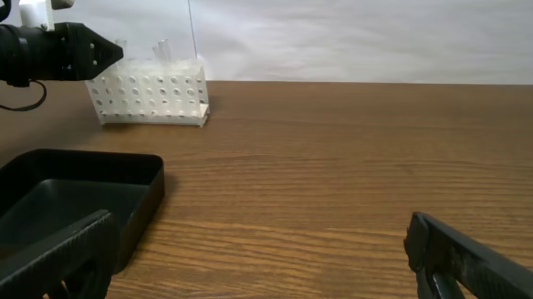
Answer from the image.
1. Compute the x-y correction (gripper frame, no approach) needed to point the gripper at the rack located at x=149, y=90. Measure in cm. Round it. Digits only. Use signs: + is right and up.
(-18, -8)
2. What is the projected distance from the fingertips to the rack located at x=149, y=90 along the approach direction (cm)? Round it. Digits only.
37
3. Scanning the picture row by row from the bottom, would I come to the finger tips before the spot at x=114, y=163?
yes
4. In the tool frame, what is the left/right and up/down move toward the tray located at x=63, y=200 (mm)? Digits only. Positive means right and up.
(-236, -155)
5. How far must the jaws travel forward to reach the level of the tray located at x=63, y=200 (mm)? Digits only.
194
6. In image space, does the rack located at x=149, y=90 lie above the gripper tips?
yes
